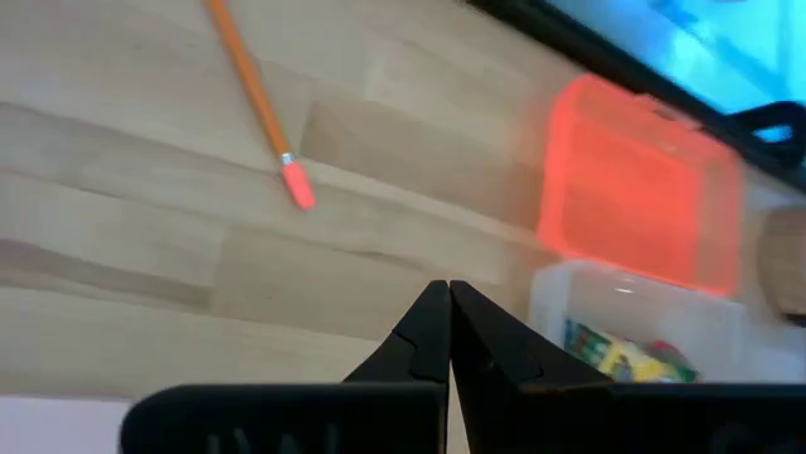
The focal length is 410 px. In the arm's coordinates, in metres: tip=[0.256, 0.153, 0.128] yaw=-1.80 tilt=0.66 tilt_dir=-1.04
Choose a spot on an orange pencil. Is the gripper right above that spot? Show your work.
Orange pencil: at (295, 175)
Going straight down, the gripper lands at: (306, 283)
Gap right in the image ~ -0.008 m
Gap up in the image ~ 0.060 m
Image right, in the arm's axes = (cos(yaw), sin(yaw)) = (cos(-1.80), sin(-1.80)) = (-0.227, -0.974)
Image up, in the arm's axes = (-sin(yaw), cos(yaw)) = (0.974, -0.227)
Move = gap right * image right + gap up * image up = -0.008 * (-0.227, -0.974) + 0.060 * (0.974, -0.227) = (0.060, -0.006) m
New position = tip + move = (0.256, 0.153) + (0.060, -0.006) = (0.316, 0.147) m
Length of the move = sqrt(0.060**2 + (-0.006)**2) = 0.060 m
Lined up (within 0.02 m)? 0.060 >= 0.02, so no
